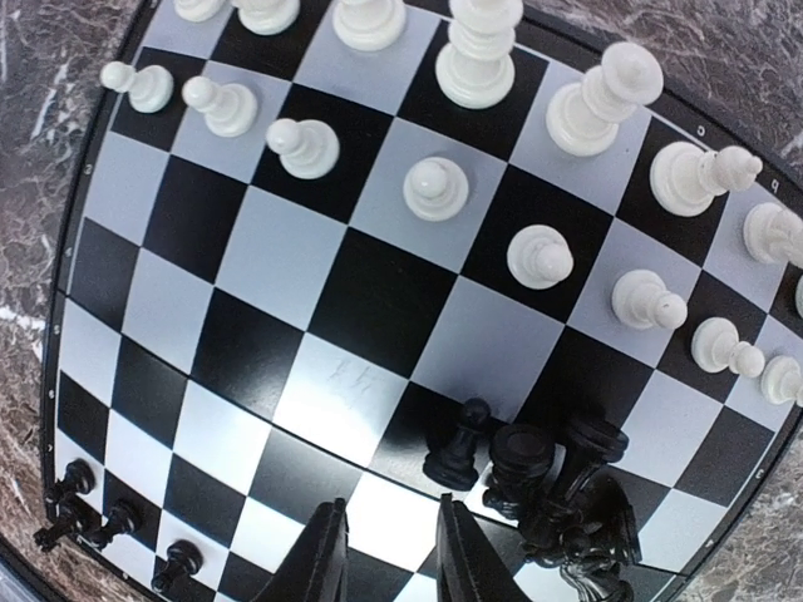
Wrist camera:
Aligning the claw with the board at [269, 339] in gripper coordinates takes 3.5 centimeters to the left and 2.6 centimeters up.
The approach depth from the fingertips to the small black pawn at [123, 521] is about 2.3 centimeters.
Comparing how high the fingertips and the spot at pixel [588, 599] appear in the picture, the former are higher.
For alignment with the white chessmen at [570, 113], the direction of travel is right.
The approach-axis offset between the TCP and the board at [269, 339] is 4.2 centimeters.
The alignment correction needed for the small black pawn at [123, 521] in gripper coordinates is 10.9 centimeters to the left and 5.3 centimeters down.
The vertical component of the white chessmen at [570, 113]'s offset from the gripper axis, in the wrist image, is 8.9 centimeters up.
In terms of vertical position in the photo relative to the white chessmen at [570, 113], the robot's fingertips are further down.
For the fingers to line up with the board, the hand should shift 3.5 centimeters to the left.
